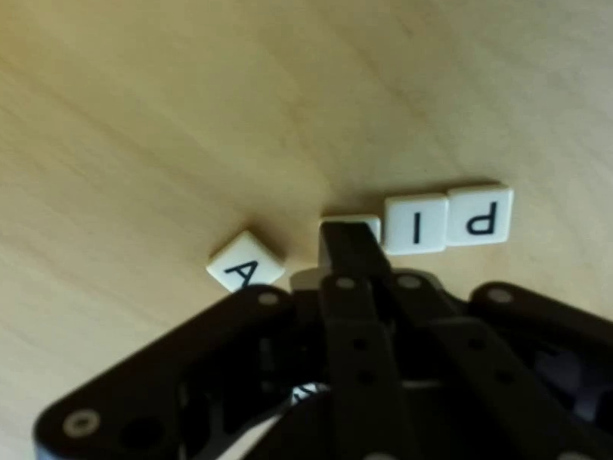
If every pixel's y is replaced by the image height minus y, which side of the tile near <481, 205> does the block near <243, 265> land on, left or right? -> Left
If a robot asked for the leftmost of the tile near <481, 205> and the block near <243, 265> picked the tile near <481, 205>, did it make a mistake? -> Yes
